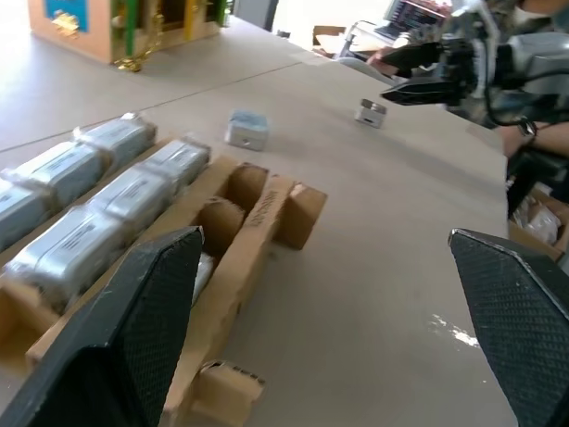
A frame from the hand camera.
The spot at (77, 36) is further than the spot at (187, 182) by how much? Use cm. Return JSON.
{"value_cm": 19.7}
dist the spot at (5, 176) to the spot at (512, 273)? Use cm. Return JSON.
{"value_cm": 22.4}
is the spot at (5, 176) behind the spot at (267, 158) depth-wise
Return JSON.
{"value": false}
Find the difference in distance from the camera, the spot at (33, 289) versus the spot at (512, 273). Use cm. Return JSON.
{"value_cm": 7.9}
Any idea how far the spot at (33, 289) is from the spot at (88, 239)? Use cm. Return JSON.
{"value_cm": 2.9}
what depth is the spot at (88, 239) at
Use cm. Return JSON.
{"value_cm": 16.7}
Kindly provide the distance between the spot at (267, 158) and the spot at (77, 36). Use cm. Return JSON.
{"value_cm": 28.4}
